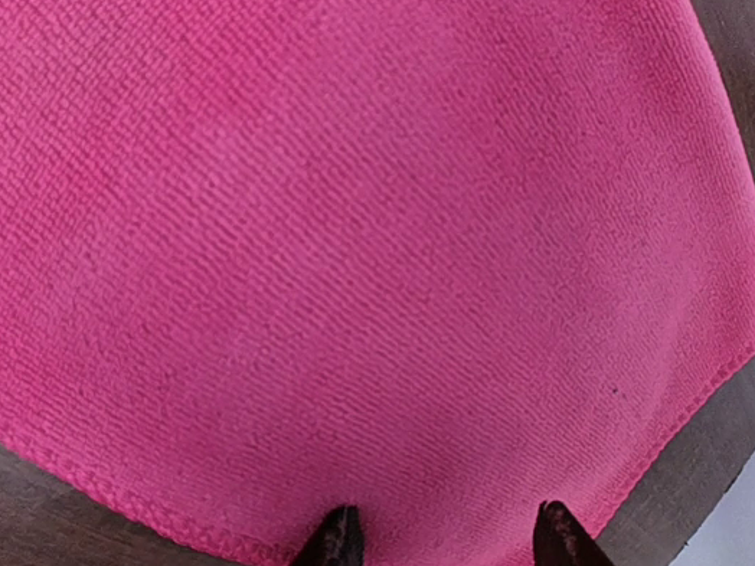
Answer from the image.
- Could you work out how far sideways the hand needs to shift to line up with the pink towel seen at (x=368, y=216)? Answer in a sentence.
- The lateral move that lines the hand up with the pink towel is 1.3 cm to the left.
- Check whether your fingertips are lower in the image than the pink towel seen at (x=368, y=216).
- Yes.
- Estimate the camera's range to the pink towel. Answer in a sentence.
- In camera coordinates, the pink towel has a depth of 7.3 cm.
